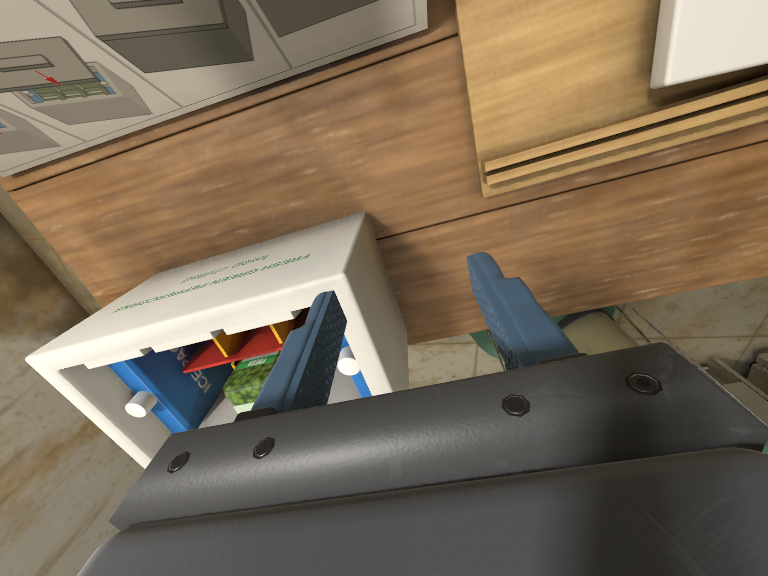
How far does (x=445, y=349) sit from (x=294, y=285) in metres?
1.317

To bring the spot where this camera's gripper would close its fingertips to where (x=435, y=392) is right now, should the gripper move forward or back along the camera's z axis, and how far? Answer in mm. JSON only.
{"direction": "back", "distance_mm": 90}

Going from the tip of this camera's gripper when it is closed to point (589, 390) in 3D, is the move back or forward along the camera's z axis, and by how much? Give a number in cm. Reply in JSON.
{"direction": "back", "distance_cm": 9.9}

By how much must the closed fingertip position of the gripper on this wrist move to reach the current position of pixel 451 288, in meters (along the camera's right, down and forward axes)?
(0.067, -0.001, 0.194)

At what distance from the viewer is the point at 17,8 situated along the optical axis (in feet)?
0.547

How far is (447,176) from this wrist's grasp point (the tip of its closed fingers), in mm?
180

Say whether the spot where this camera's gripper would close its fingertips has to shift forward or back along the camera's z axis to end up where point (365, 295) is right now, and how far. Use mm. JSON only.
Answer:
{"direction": "forward", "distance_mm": 64}

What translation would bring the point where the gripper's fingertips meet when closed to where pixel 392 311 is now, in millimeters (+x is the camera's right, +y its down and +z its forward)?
(-1, 22, 156)

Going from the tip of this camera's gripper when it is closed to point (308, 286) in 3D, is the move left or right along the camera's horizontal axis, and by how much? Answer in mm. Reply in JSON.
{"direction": "left", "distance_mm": 55}

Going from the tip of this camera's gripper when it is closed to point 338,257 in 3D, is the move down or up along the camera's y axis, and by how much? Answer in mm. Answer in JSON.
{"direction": "up", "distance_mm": 22}

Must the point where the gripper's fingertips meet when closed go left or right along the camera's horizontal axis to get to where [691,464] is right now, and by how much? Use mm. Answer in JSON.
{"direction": "right", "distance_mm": 31}

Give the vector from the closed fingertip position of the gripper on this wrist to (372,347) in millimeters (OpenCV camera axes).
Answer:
(-17, 39, 54)

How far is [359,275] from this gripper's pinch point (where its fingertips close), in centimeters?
6.7

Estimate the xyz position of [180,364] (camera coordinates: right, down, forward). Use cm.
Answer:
(-20.3, 7.6, 30.7)

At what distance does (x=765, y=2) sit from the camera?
0.194 meters

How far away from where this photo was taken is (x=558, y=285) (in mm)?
339

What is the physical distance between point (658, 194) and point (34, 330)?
1897 millimetres

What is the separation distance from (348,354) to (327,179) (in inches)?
6.66

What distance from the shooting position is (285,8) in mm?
197

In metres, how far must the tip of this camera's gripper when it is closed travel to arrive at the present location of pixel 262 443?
0.100
